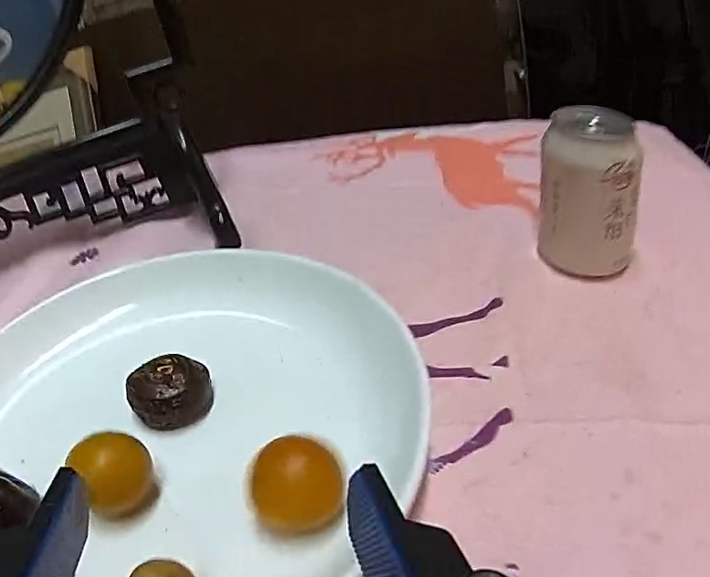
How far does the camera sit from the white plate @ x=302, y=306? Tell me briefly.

The range from the camera to the white plate @ x=302, y=306 is 11.9in.

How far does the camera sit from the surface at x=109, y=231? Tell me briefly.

The range from the camera to the surface at x=109, y=231 is 17.7in.

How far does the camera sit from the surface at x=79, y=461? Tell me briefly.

The range from the camera to the surface at x=79, y=461 is 7.9in.

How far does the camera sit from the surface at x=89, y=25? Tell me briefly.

The range from the camera to the surface at x=89, y=25 is 39.5in.

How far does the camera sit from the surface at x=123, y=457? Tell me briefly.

The range from the camera to the surface at x=123, y=457 is 8.0in.

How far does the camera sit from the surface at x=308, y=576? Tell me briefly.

The range from the camera to the surface at x=308, y=576 is 7.1in.

